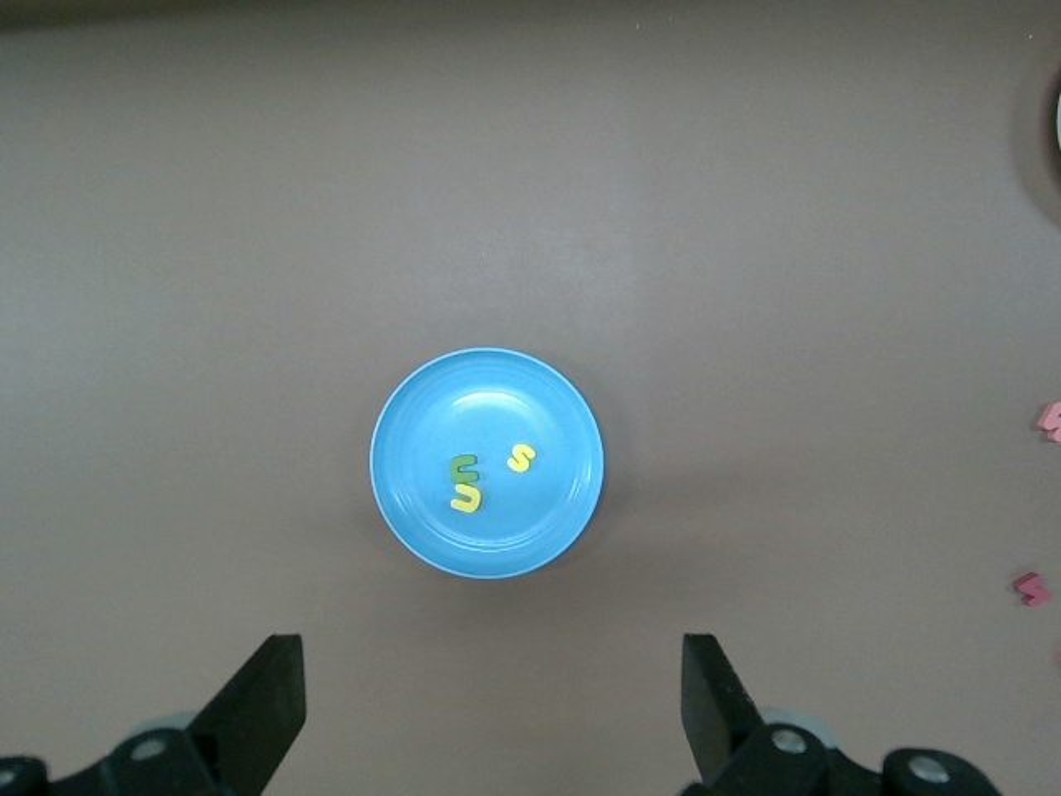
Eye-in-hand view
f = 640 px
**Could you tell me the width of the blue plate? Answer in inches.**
about 7.9 inches

